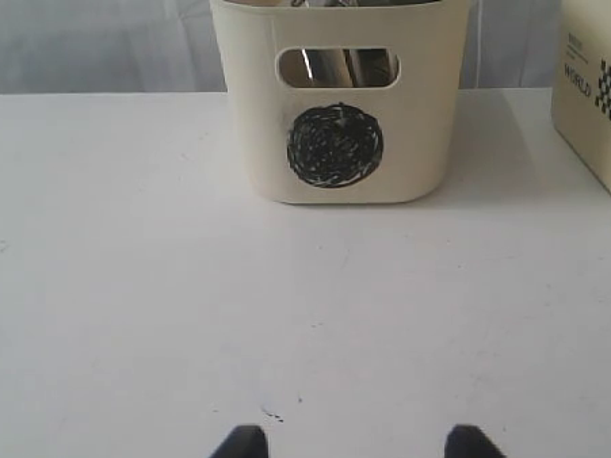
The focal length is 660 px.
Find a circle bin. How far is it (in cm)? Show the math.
Location: (317, 145)
Opposite edges: (230, 101), (455, 101)
Span in pixels = 455 − 230 = 225 px
True span ≈ 15.6 cm
Distance from the camera = focal length × true span ÷ span in pixels = 660 × 15.6 ÷ 225 = 45.8 cm
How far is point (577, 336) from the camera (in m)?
0.379
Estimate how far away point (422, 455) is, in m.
0.311
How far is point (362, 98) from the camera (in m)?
0.438
